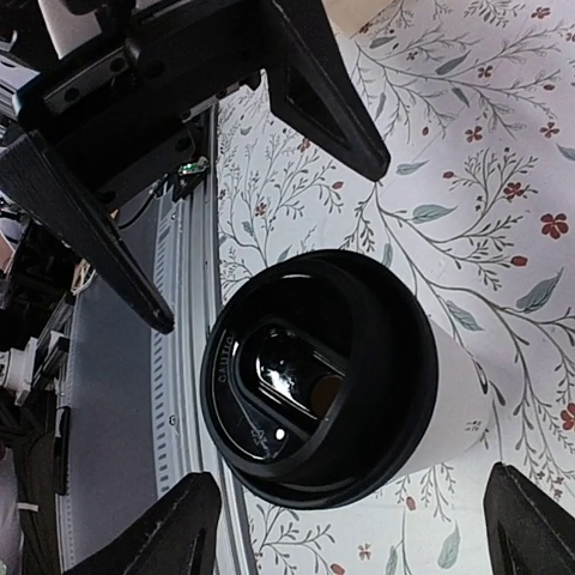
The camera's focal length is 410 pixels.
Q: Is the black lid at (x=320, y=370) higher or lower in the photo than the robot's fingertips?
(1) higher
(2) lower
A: (1)
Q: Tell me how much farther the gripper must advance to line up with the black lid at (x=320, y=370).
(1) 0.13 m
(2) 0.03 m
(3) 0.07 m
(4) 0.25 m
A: (2)
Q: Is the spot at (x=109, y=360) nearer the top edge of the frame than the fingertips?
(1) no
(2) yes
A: (2)
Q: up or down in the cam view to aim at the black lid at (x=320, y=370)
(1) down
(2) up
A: (2)
